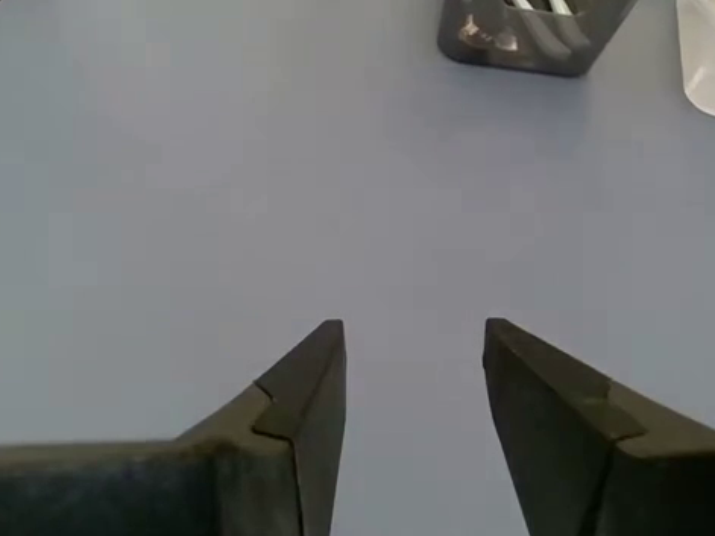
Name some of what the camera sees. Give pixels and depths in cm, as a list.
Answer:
- dark bin (532, 31): 35.3 cm

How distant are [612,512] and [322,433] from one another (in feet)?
0.133

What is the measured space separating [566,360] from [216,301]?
0.214 meters

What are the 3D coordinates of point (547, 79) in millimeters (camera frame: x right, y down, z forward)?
(148, -147, 383)

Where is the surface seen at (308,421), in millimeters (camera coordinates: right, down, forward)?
(-6, 20, 66)

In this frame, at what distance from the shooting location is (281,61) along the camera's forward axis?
1.235 ft

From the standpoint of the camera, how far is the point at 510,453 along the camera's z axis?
0.299 feet

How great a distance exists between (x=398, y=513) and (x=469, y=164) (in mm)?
218

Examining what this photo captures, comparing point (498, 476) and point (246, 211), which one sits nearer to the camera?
point (498, 476)

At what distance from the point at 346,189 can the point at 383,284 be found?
0.236ft

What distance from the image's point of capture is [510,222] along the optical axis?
1.005ft

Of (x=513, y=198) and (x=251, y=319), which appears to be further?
(x=513, y=198)

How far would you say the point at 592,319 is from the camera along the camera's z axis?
0.274m

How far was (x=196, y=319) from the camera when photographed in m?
0.260

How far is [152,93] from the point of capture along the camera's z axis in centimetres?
35.0

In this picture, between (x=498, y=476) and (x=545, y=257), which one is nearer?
(x=498, y=476)

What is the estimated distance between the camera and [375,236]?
295 mm

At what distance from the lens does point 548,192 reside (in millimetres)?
321
